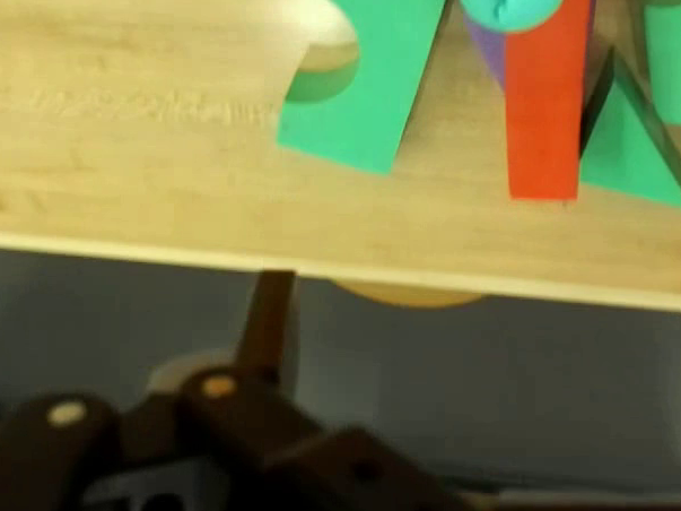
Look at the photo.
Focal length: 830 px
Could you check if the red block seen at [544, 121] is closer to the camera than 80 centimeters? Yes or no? Yes.
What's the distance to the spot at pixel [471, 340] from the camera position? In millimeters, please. 2248 millimeters.
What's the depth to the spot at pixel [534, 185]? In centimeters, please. 43.8 centimeters.
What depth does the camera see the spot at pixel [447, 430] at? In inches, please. 102.1 inches.
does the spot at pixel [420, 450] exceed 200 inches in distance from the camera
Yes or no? No.
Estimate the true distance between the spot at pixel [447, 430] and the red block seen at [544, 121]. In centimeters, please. 228.1 centimeters.
